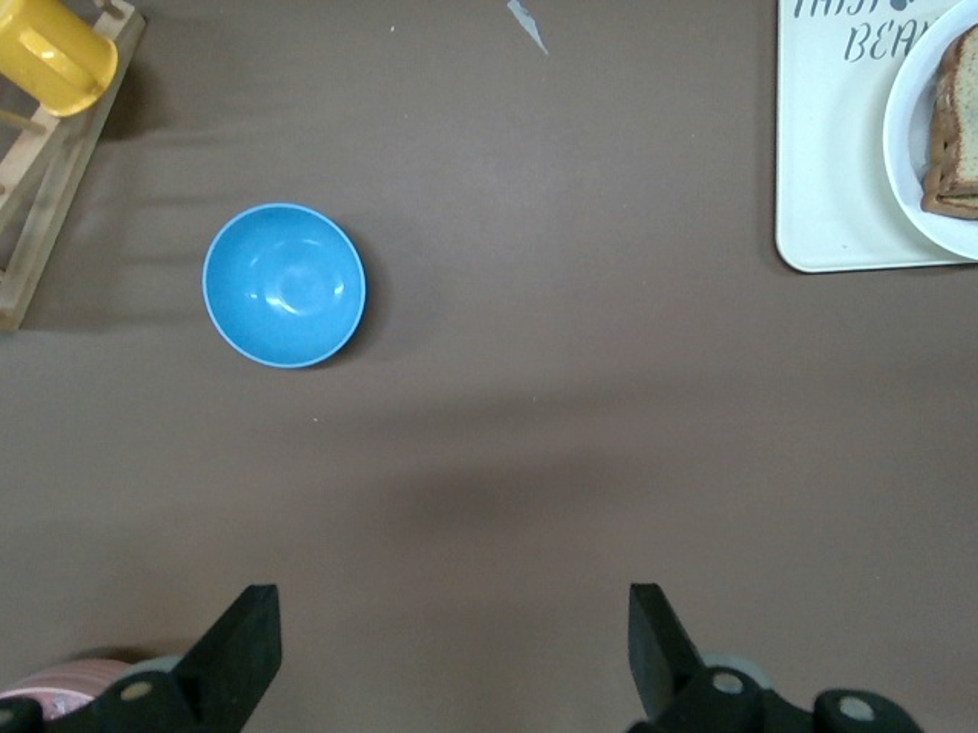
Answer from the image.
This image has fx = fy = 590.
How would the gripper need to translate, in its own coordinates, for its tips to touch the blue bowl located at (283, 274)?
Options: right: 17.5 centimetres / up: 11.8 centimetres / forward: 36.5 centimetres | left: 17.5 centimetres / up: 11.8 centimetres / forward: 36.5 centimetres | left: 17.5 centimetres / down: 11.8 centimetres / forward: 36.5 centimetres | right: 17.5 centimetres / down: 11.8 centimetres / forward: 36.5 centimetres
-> left: 17.5 centimetres / up: 11.8 centimetres / forward: 36.5 centimetres
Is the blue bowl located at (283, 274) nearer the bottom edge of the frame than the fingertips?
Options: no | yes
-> no
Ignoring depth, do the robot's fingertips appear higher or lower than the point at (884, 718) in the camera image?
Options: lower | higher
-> higher
